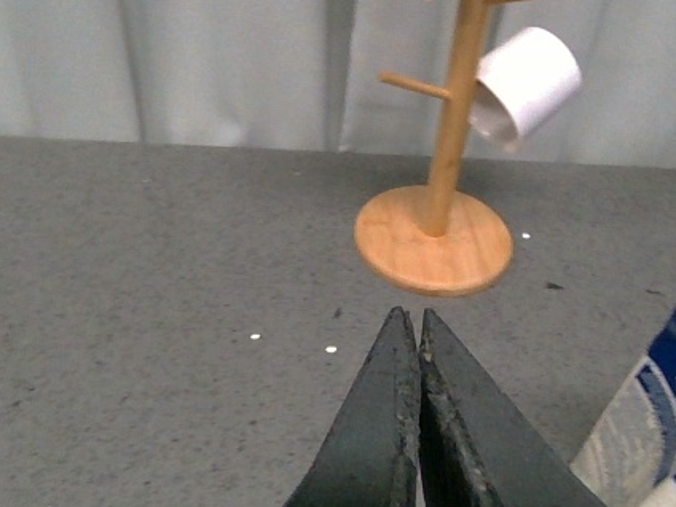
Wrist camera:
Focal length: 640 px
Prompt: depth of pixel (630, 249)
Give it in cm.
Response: 54.5

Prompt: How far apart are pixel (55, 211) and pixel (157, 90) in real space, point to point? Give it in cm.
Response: 15.1

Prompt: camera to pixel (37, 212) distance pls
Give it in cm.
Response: 53.8

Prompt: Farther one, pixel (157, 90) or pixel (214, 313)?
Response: pixel (157, 90)

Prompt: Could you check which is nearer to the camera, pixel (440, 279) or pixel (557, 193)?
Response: pixel (440, 279)

